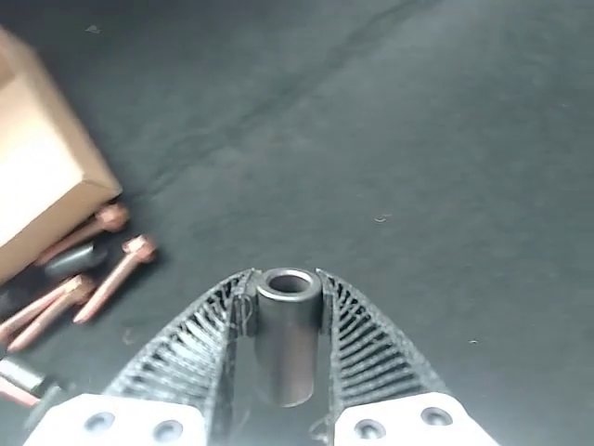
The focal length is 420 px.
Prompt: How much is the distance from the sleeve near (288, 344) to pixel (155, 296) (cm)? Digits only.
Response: 19.7

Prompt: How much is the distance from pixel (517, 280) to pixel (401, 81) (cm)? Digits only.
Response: 14.6

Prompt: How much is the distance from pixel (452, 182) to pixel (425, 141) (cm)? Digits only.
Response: 3.2

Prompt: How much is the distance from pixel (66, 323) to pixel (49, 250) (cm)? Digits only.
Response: 5.5

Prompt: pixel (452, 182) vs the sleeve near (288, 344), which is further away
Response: pixel (452, 182)

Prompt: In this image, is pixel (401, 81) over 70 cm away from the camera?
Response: no

